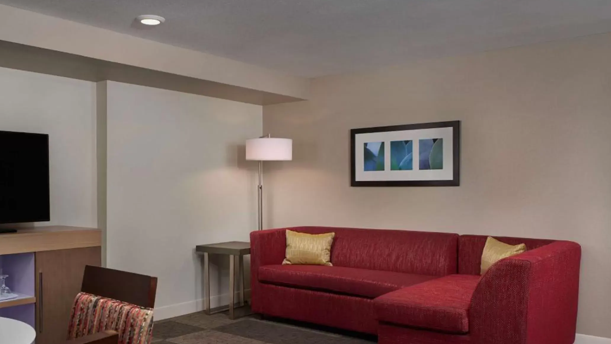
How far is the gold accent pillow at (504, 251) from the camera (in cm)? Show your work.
Edge pixels: (479, 270), (525, 245)
Real span ≈ 37.4 cm
Span in the image = √((525 - 479)² + (270 - 245)²) = 52 px
Focal length ≈ 580 px
Depth = focal length · real span / span in the image = 580 · 37.4 / 52 = 417.2 cm
